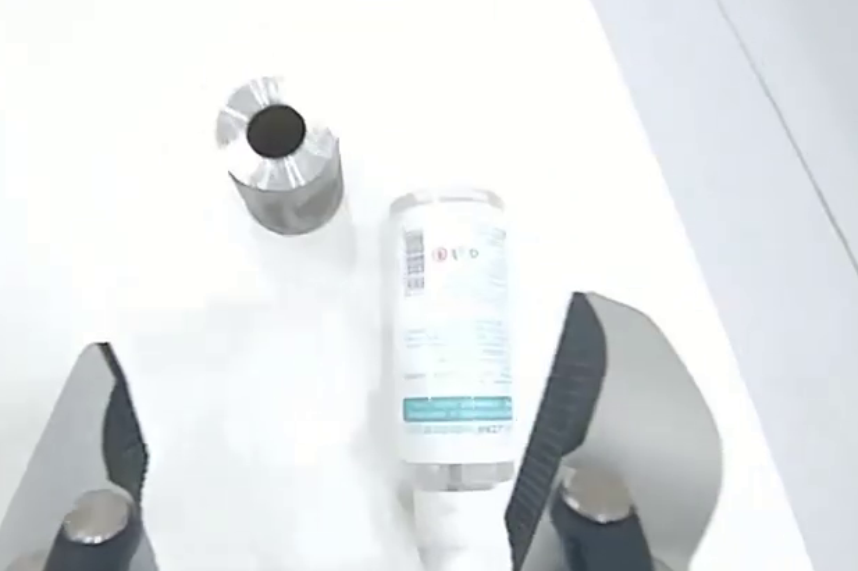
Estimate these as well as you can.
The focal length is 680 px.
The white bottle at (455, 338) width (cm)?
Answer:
4 centimeters
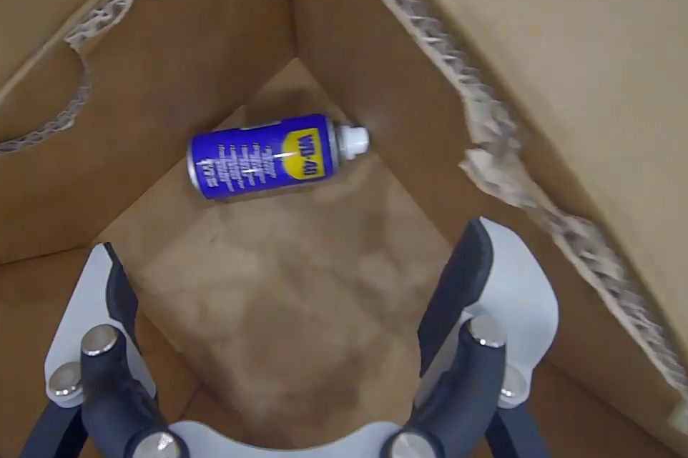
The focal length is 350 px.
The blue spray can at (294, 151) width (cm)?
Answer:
4 centimeters
